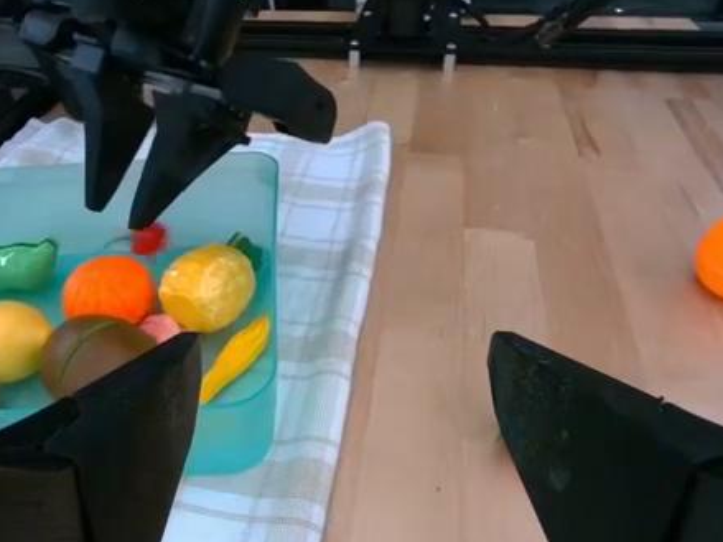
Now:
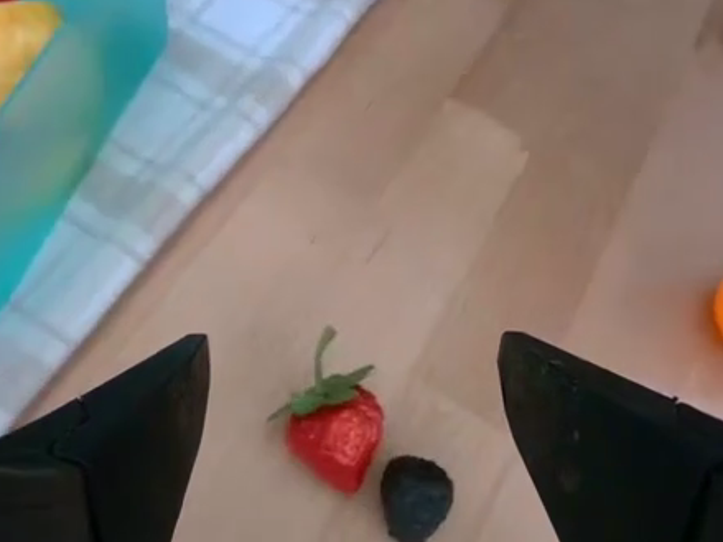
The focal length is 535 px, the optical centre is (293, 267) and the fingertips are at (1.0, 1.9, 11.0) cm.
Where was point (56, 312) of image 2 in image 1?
[314, 428]
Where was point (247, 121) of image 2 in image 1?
[361, 275]
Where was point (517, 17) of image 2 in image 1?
[472, 174]
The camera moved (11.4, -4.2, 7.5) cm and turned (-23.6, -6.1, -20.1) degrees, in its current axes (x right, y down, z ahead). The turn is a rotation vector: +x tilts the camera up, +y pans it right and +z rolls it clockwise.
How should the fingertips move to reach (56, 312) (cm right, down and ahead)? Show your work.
Same point in image 1: (314, 428)
Lens distortion: small
Corrected for the turn = (314, 428) rotated by (23.6, 6.1, 20.1) degrees = (352, 215)
Shift in x = 352 - 56 = 296 px
Pixels from centre = 352 - 293 = 59 px
Depth = (focal length * move right - pixels from centre * move ahead) / shift = (535 * 11.4 - 59 * 7.5) / 296 = (6099 - 442.5) / 296 = 5656.5 / 296 = 19.1 cm
Right of the camera = (x - centre x) * depth / focal length = (56 - 293) * 19.1 / 535 = -8.5 cm
Down from the camera = (y - centre y) * depth / focal length = (312 - 267) * 19.1 / 535 = 1.6 cm
From the fingertips = (right, down, depth) - fingertips = (-8.5, 1.6, 19.1) - (1.0, 1.9, 11.0) = (-9.5, -0.3, 8.1) cm
Between the fingers? no
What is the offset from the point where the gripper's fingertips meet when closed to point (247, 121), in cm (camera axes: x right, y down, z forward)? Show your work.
Same point in image 1: (361, 275)
Lens distortion: small
Corrected for the turn = (361, 275) rotated by (23.6, 6.1, 20.1) degrees = (460, 82)
Shift in x = 460 - 247 = 213 px
Pixels from centre = 460 - 293 = 167 px
Depth = (focal length * move right - pixels from centre * move ahead) / shift = (535 * 11.4 - 167 * 7.5) / 213 = (6099 - 1252.5) / 213 = 4846.5 / 213 = 22.8 cm
Right of the camera = (x - centre x) * depth / focal length = (247 - 293) * 22.8 / 535 = -2.0 cm
Down from the camera = (y - centre y) * depth / focal length = (121 - 267) * 22.8 / 535 = -6.2 cm
From the fingertips = (right, down, depth) - fingertips = (-2.0, -6.2, 22.8) - (1.0, 1.9, 11.0) = (-3.0, -8.1, 11.8) cm
Between the fingers? no
